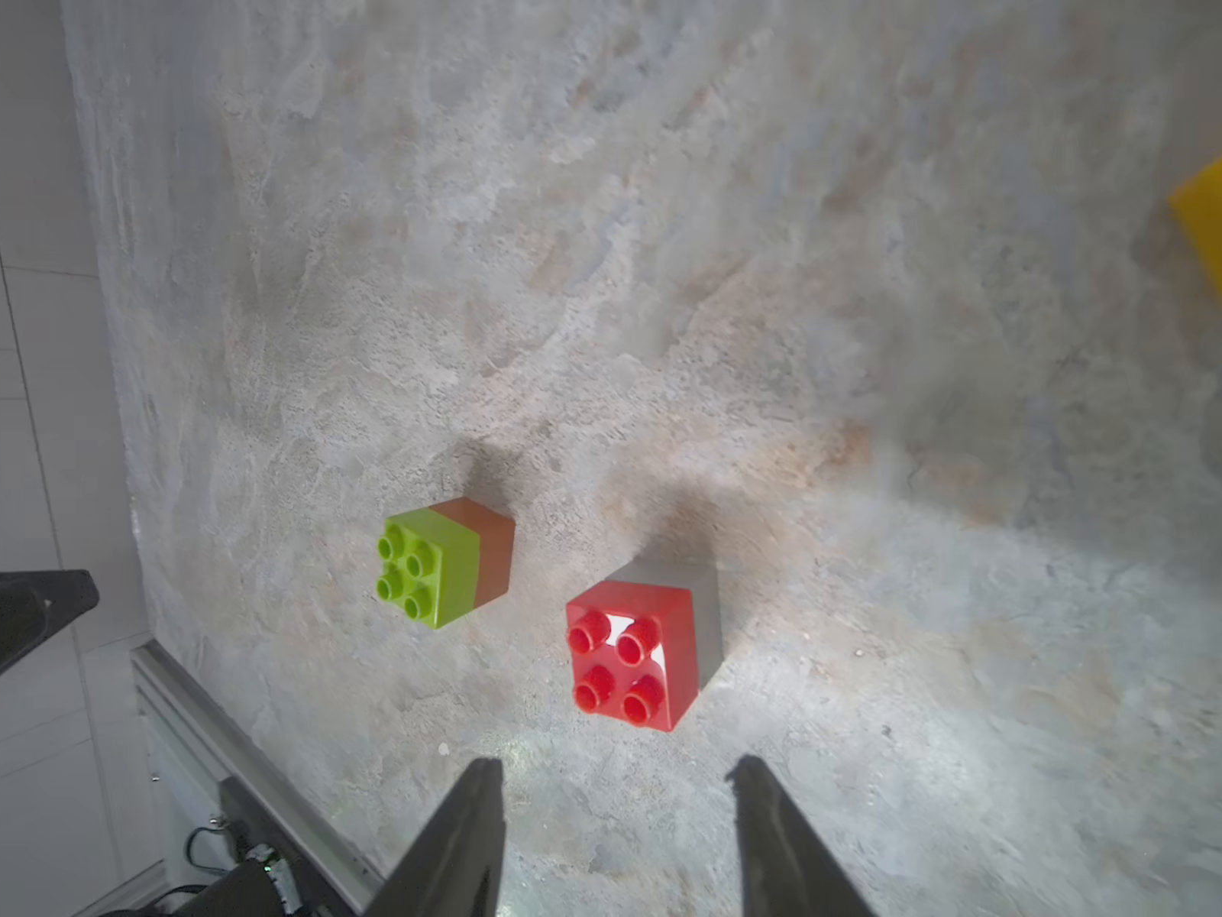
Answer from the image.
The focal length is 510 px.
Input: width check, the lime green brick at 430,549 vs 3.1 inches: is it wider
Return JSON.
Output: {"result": false}
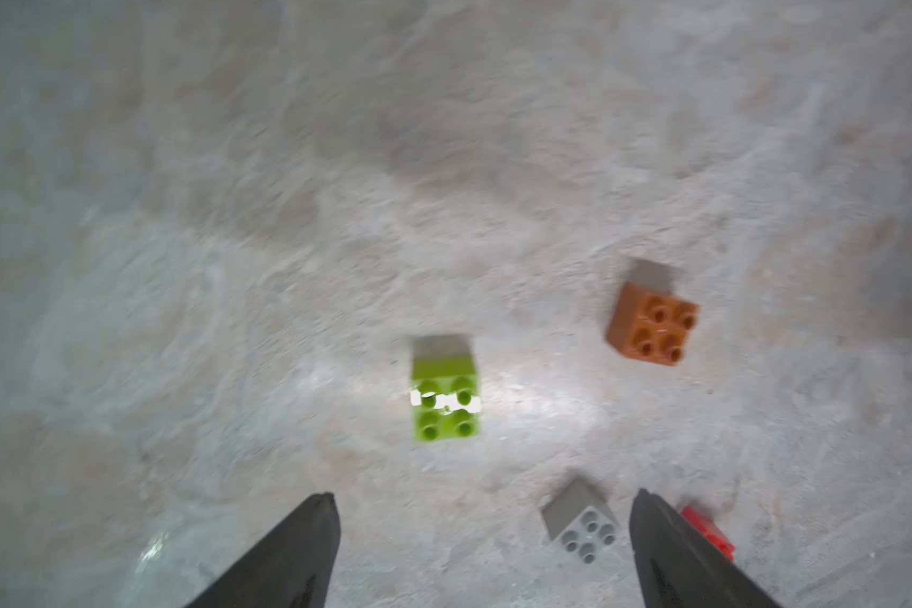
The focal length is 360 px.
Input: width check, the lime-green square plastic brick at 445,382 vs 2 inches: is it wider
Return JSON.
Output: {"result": false}
